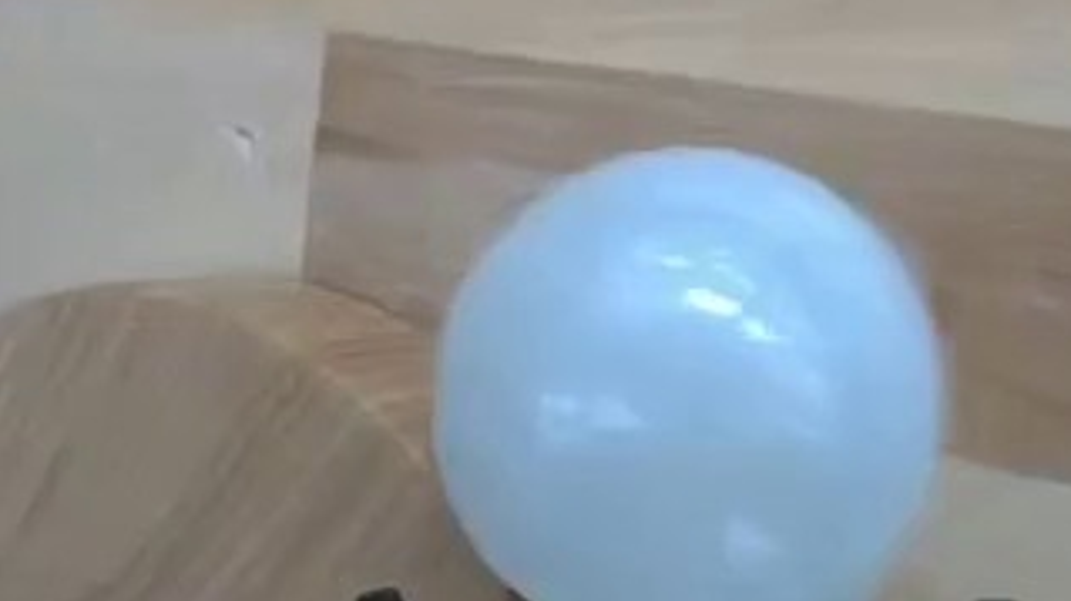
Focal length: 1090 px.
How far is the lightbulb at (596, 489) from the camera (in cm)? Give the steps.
Actual size ~ 5.1 cm
Endpoints: (433, 445), (889, 570)
Apparent size = sqrt((889 - 433)**2 + (570 - 445)**2) = 473 px
Distance from the camera = focal length * actual size / apparent size = 1090 * 5.1 / 473 = 11.8 cm
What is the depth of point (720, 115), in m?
0.151
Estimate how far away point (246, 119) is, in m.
0.180
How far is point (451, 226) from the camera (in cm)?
16.9
